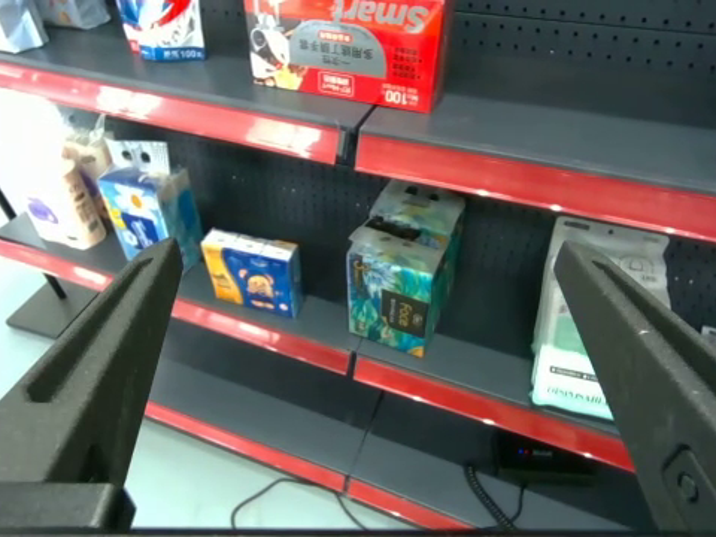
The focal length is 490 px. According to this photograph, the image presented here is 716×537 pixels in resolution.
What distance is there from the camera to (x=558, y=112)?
1.890 feet

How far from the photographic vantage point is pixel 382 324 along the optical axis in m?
0.777

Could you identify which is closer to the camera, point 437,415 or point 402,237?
point 402,237

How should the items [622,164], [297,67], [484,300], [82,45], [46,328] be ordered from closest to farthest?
[622,164] < [297,67] < [82,45] < [484,300] < [46,328]

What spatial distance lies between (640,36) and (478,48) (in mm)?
204

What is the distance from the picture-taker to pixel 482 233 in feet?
2.890

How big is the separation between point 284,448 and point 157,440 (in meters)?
0.359

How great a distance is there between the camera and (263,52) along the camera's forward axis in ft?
1.940

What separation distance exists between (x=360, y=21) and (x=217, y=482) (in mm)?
1004

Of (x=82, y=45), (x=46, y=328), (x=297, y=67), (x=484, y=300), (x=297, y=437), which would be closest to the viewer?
(x=297, y=67)

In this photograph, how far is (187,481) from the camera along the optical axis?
1096 millimetres

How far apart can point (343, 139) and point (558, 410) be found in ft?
1.656

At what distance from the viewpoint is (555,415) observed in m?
0.715

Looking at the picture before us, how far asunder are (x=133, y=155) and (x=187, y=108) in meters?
0.276

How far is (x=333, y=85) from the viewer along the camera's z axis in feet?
1.937

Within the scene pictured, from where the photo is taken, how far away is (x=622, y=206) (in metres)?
0.477

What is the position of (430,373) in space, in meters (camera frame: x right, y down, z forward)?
(0.115, 0.167, 0.771)

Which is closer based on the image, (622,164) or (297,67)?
(622,164)

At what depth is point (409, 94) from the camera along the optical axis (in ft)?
1.855

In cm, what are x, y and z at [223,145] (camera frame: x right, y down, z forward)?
(-26.9, -24.6, 96.6)

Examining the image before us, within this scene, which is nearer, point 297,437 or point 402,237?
point 402,237

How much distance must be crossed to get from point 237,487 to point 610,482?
80.3 centimetres

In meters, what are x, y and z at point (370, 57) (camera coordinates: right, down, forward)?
(0.015, -0.238, 0.553)
